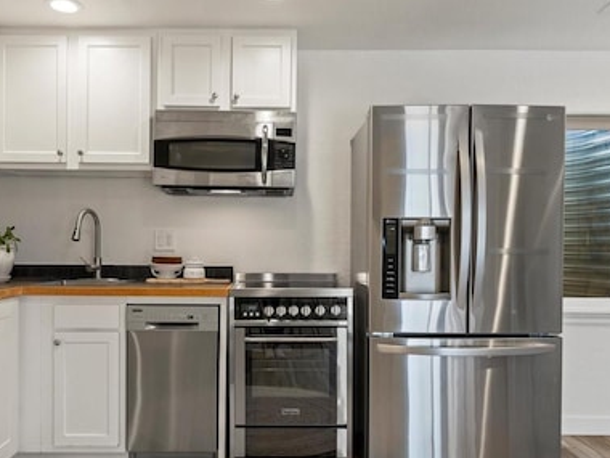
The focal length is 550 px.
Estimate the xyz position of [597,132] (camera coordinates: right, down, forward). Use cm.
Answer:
(188, -61, 372)

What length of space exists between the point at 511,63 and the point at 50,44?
109 inches

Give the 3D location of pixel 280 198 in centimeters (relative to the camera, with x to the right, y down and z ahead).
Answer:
(-16, -19, 347)

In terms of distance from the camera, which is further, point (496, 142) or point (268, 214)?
point (268, 214)

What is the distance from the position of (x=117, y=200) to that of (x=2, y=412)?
1.41 meters

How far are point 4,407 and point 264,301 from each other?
4.40 feet

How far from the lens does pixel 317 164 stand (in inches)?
138

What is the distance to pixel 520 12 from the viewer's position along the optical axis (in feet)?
9.88

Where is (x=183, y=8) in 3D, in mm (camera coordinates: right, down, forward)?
(-628, -1127, 2863)

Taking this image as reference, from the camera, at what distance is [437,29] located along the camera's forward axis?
127 inches

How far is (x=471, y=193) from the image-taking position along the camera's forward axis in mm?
2708

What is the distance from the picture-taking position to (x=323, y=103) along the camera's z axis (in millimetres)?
3511

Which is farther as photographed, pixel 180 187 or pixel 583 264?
pixel 583 264

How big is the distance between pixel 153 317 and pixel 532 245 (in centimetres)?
189

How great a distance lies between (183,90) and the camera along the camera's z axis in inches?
121

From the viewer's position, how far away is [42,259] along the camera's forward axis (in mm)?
3371

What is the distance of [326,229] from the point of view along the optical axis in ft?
11.4

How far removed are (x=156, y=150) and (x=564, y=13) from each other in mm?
2276

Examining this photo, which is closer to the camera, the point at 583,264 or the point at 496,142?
the point at 496,142

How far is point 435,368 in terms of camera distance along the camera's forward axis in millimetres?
2683

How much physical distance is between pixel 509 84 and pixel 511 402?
1970mm
